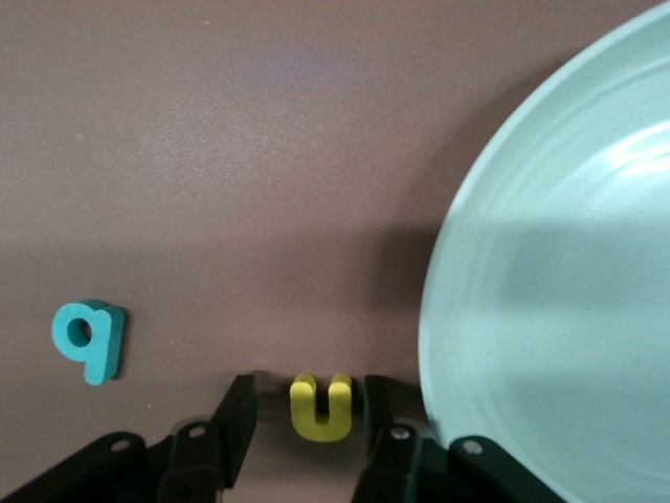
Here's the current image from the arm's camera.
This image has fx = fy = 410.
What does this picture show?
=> A black gripper is positioned around a yellow letter on a brownish surface, with a teal letter to the left and part of a pale green plate on the right.
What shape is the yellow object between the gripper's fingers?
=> Like the letter U
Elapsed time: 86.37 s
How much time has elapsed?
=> The elapsed time is 86.37 s.
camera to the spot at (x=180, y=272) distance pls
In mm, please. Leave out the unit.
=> 158
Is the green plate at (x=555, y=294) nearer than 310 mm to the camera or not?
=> Yes
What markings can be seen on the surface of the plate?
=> The plate has faint curved lines that follow its rim.
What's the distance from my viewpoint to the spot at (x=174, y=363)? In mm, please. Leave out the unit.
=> 163
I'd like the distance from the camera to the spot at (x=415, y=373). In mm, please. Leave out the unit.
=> 152
